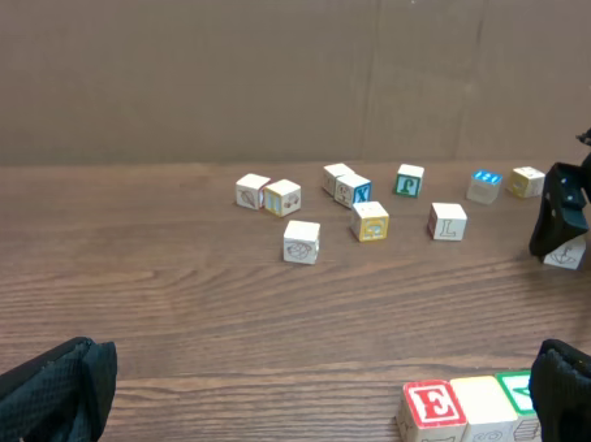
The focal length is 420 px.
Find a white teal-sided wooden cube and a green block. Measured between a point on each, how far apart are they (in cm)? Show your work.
White teal-sided wooden cube: at (482, 399), depth ≈ 24.7 cm
Green block: at (514, 381), depth ≈ 26.0 cm
Offset in the image plane ≈ 2.6 cm
Depth offset = 26.0 - 24.7 = 1.3 cm
Total distance = √(offset in the image plane² + depth offset²) = √(2.6² + 1.3²) = 2.9 cm
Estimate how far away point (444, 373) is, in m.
0.300
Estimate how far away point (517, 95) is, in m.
0.610
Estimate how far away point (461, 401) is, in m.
0.246
